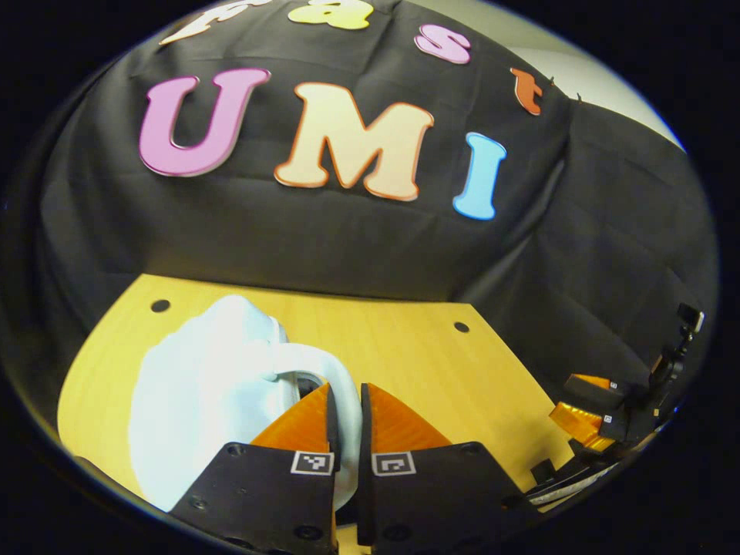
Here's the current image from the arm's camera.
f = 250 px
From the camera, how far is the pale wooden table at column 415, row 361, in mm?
508 mm

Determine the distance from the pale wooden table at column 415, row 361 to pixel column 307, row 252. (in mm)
378 mm

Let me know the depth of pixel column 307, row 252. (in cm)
56.6 cm

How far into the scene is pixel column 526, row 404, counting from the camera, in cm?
43.7 cm

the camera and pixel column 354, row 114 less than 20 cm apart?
No

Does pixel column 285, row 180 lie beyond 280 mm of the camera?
Yes

